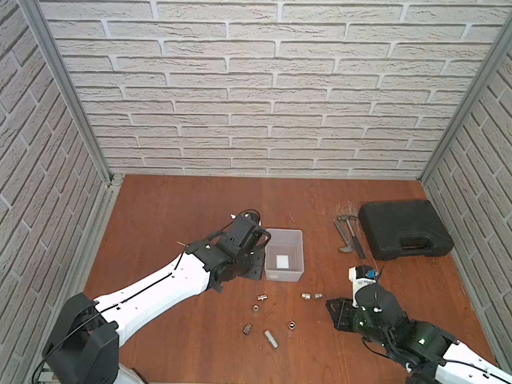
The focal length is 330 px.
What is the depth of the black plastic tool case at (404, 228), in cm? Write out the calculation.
True size ≈ 24.8 cm
Endpoints: (365, 231), (444, 224)
Size in the image = sqrt((444 - 365)^2 + (231 - 224)^2) = 79 px
Depth = focal length * true size / size in the image = 330 * 24.8 / 79 = 103.6 cm
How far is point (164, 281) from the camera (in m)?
0.52
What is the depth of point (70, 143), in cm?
102.6
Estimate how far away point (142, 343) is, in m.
0.86
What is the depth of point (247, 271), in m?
0.73
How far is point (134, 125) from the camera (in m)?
1.10
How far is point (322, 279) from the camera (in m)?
0.97
